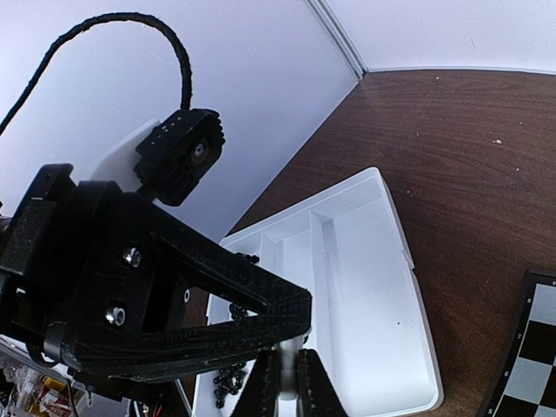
**Question:** For pixel (284,25) and pixel (427,210), whose distance to the camera is larger? Tell me briefly.
**Answer:** Pixel (284,25) is deeper.

**Question:** For pixel (255,228) and pixel (201,227), whose distance to the camera is larger? Tell me briefly.
**Answer:** Pixel (201,227) is deeper.

**Question:** For pixel (446,83) and pixel (28,151), whose distance to the camera is larger? Tell me briefly.
**Answer:** Pixel (446,83) is deeper.

**Question:** Along the viewing direction, how far away is pixel (270,246)? Tell me briefly.
**Answer:** Approximately 0.424 m.

**Question:** how far away is pixel (255,228) from pixel (427,210)
Tell me briefly.
**Answer:** About 0.240 m.

**Question:** Estimate the real-world distance between pixel (446,83) and pixel (201,227). Tell me briefly.
**Answer:** About 0.528 m apart.

